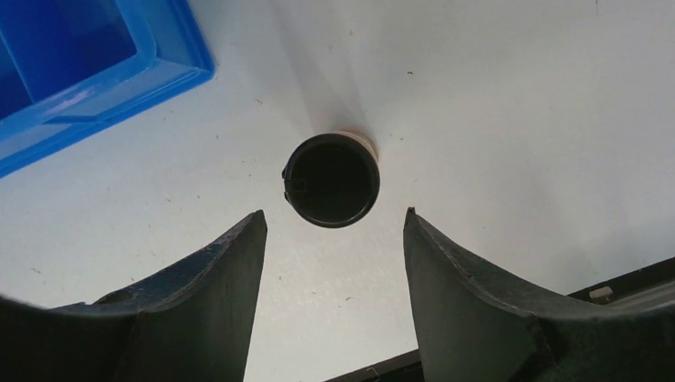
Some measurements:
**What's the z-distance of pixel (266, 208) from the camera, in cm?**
27.9

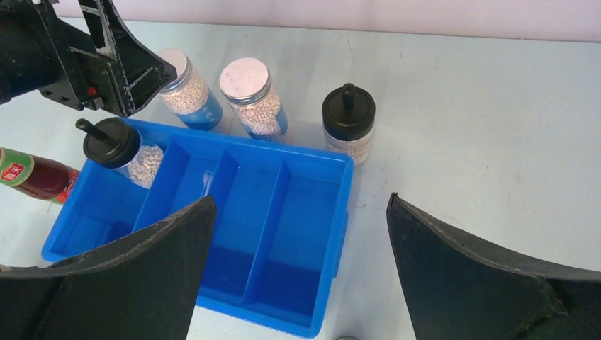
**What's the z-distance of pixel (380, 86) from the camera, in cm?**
48.1

